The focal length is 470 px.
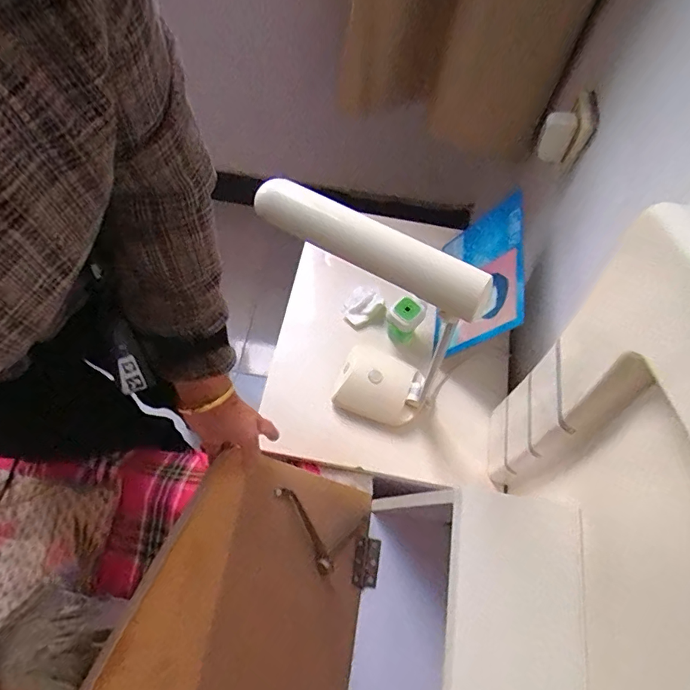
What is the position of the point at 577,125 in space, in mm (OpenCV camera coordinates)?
(308, -291, 626)

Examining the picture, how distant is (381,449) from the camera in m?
0.769

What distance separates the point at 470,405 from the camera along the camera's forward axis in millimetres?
750

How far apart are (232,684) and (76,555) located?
0.923ft

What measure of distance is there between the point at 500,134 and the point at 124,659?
87.4 cm

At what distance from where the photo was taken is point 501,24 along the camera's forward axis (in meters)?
0.686

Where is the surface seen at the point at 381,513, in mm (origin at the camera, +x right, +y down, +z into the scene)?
(52, 241, 676)

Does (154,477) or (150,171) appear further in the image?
(154,477)

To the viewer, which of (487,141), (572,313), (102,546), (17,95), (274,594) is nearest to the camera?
(17,95)

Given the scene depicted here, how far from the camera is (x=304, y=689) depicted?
0.573 meters

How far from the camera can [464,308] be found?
45.0 centimetres

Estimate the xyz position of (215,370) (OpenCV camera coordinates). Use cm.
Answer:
(-12.3, 2.4, 45.0)

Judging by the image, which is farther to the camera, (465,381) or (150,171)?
(465,381)

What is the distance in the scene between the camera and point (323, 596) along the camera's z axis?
59.5 cm

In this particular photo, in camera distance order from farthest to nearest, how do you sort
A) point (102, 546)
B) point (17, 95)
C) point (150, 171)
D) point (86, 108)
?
point (102, 546) → point (150, 171) → point (86, 108) → point (17, 95)

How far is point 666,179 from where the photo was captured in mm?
532

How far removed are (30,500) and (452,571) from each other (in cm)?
58.7

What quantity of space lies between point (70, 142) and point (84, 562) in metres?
0.636

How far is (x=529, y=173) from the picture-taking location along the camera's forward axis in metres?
0.780

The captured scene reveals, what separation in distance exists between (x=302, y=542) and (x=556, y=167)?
64.3 centimetres

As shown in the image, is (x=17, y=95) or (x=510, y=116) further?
(x=510, y=116)

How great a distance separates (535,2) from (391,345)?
49.8cm

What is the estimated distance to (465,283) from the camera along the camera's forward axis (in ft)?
1.484
